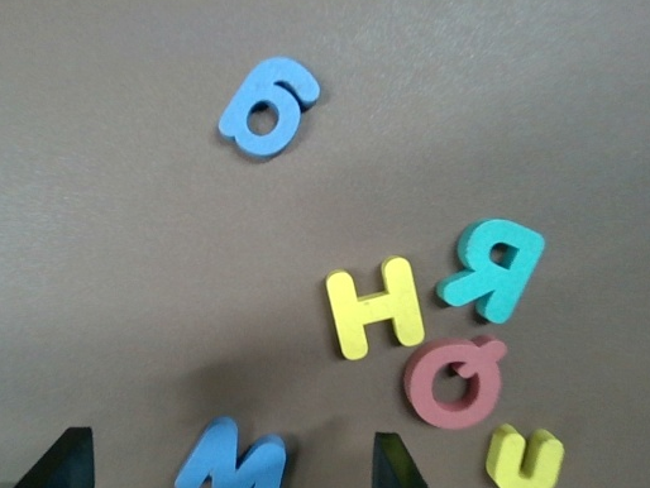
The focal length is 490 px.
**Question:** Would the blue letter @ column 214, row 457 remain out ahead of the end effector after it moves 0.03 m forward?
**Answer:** Nope.

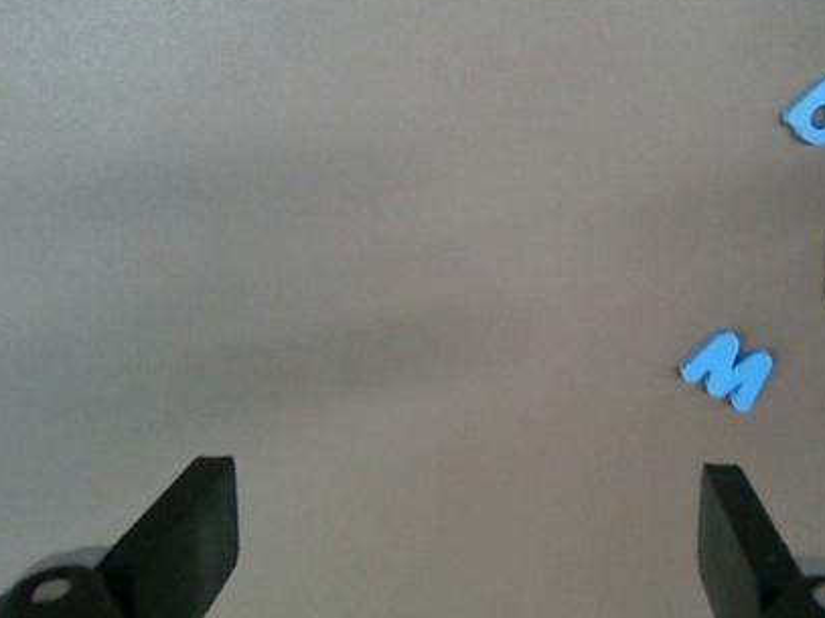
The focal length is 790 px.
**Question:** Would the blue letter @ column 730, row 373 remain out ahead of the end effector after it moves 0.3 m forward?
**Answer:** Nope.

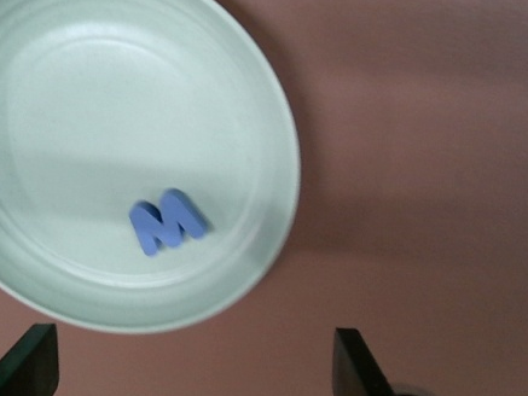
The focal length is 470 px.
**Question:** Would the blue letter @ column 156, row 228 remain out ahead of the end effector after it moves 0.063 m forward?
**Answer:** Yep.

